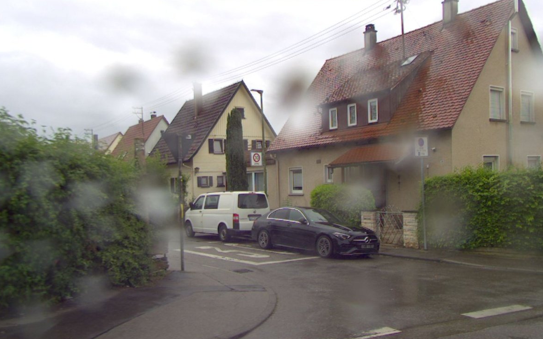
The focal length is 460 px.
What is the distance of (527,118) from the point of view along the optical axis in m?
21.0

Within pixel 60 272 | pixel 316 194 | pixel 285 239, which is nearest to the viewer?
pixel 60 272

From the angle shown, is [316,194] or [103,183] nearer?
[103,183]

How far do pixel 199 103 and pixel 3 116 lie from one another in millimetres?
32893

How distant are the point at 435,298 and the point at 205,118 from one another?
24254 millimetres

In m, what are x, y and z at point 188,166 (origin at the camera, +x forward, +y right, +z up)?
(32.72, -6.04, 0.19)

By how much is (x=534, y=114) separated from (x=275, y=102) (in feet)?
36.7

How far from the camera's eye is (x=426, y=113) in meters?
18.2

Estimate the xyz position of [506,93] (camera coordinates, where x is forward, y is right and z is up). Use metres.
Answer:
(19.84, 9.41, 2.92)

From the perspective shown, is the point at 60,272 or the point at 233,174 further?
the point at 233,174

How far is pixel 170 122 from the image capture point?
40.0 meters

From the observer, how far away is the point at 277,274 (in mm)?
10021

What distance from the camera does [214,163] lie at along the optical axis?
33843mm

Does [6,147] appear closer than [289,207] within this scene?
Yes

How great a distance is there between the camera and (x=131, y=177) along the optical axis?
801cm

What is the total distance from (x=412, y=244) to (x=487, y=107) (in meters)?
7.43

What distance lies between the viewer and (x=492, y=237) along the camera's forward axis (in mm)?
13388

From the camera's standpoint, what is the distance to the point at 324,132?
2194 cm

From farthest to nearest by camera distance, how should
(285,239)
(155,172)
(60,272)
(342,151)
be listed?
(342,151)
(285,239)
(155,172)
(60,272)

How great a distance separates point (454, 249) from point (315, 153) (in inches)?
385

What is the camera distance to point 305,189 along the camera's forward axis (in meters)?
23.2

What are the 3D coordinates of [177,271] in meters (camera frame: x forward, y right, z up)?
(9.71, -2.05, -2.13)

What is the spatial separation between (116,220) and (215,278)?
2860 mm
